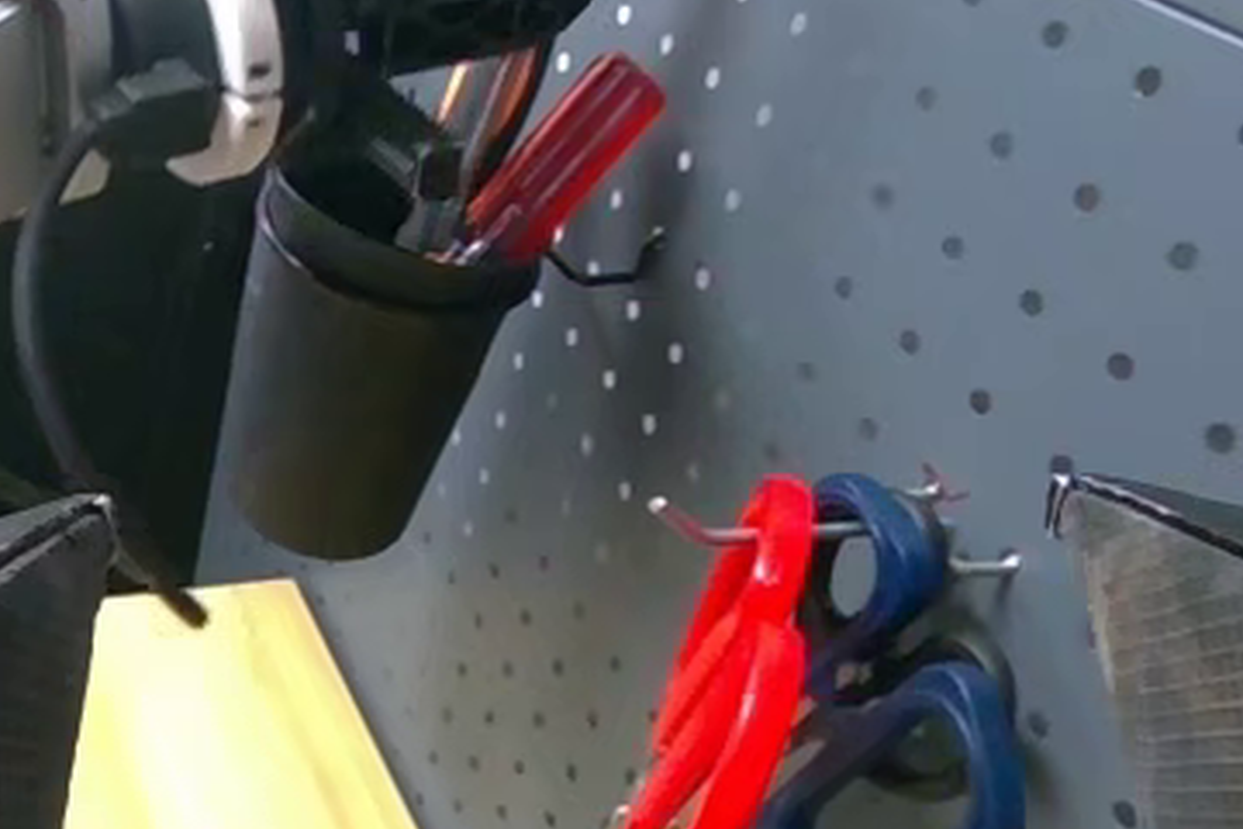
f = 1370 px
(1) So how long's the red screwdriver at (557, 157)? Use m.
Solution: 0.064 m
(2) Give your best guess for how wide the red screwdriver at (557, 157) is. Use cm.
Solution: 2.3 cm
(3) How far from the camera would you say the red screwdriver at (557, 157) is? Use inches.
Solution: 14.5 in
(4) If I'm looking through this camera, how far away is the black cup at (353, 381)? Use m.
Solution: 0.377 m
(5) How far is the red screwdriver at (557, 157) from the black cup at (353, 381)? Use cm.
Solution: 8.3 cm
